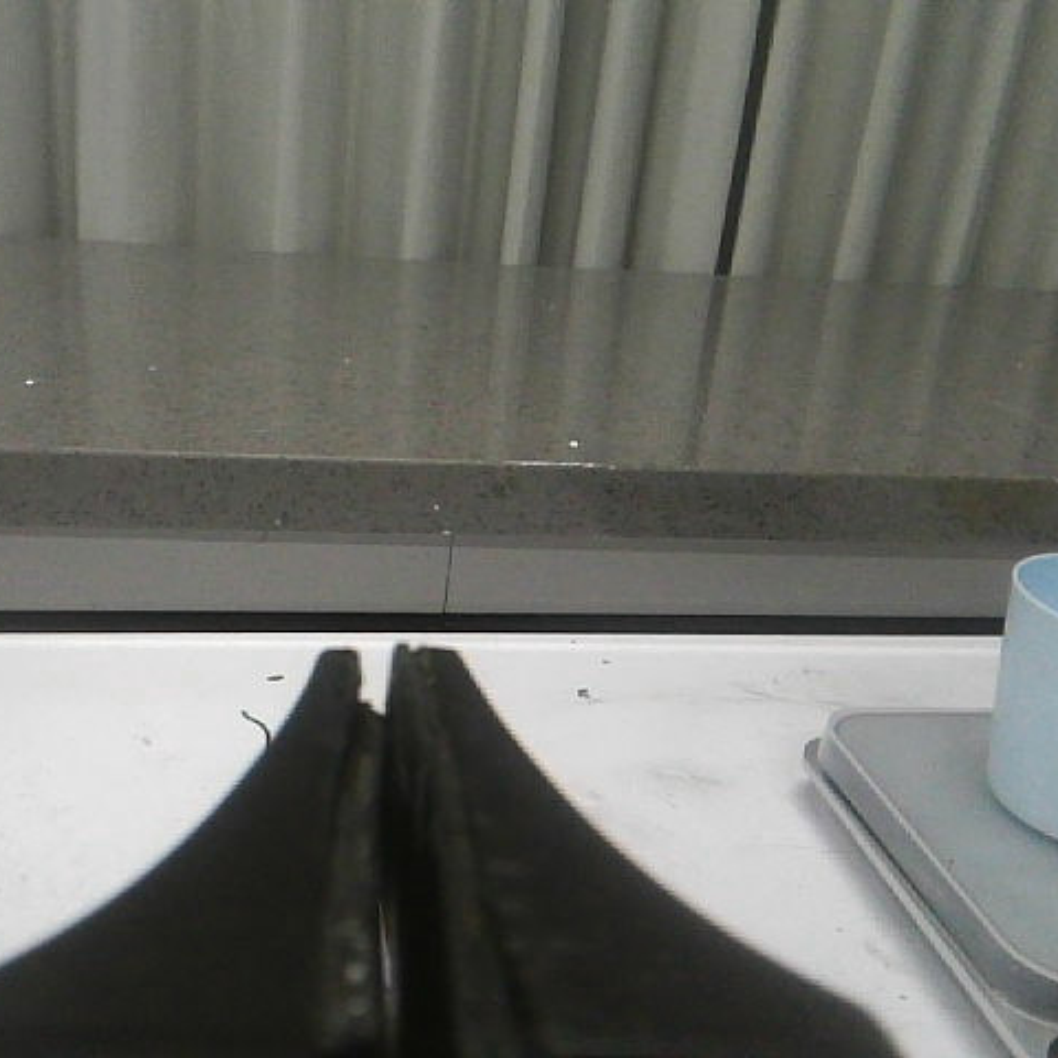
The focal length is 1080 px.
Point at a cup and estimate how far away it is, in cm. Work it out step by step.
Pixel: (1045, 695)
Endpoints: (1042, 556), (1042, 832)
Apparent span = 832 - 556 = 276 px
Actual span ≈ 9.5 cm
Distance = focal length * actual span / apparent span = 1080 * 9.5 / 276 = 37.2 cm
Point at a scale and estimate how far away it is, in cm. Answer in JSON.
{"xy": [1001, 898], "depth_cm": 34.6}
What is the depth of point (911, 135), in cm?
112.2
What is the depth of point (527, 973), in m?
0.062
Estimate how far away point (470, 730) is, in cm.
9.8
